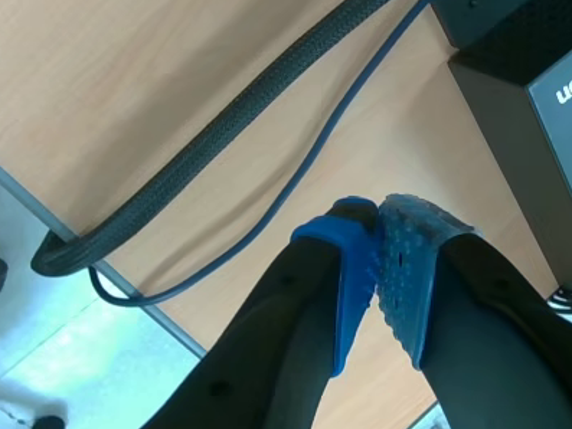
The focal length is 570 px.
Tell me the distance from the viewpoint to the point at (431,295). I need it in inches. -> Approx. 4.0 in
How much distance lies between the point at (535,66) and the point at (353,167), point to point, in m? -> Approx. 0.119 m
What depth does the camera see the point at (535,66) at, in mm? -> Approx. 273 mm
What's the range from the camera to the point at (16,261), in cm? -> Approx. 107.3 cm
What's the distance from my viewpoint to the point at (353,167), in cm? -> Approx. 34.4 cm
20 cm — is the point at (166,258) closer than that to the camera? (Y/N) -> N
